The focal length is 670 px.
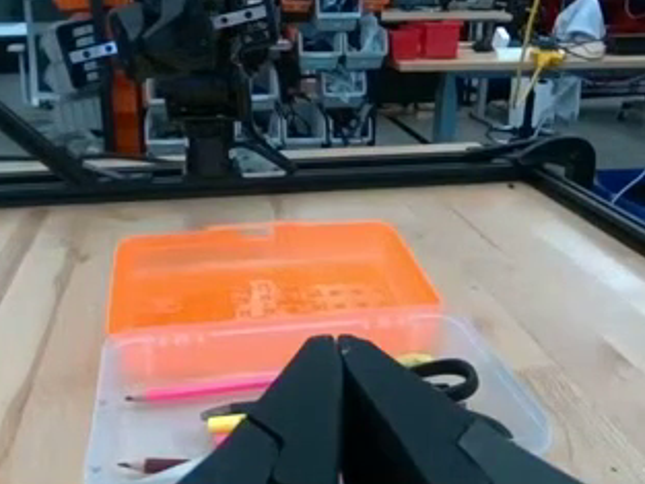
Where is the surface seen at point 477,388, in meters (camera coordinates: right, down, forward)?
(0.084, 0.080, 0.373)

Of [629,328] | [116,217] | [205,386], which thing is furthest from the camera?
[116,217]

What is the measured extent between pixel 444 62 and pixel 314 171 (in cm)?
170.4

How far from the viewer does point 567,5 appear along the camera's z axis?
367.2 centimetres

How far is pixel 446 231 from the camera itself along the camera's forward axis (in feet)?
2.104

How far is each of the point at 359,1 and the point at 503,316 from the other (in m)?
1.874

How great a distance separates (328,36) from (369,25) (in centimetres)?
13.6

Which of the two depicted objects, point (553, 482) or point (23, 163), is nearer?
point (553, 482)

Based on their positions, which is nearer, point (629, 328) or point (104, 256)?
point (629, 328)

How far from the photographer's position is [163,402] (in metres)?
0.378

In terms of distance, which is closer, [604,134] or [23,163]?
[23,163]

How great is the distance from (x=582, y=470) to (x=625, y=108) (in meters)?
4.587

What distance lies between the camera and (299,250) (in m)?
0.527

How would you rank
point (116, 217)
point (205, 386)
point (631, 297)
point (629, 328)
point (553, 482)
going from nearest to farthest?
1. point (553, 482)
2. point (205, 386)
3. point (629, 328)
4. point (631, 297)
5. point (116, 217)

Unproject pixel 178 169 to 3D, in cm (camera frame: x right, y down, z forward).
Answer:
(-16.2, -8.0, 73.6)

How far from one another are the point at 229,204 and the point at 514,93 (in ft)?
11.797

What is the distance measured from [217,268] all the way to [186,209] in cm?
18.6

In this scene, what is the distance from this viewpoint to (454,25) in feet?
7.668

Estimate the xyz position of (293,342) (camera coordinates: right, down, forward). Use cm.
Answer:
(-1.8, 6.1, 40.7)

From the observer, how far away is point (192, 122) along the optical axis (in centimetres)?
70.1

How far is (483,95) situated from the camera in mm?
4633

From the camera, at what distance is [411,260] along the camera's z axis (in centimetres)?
48.9

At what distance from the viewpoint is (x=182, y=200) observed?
2.291ft
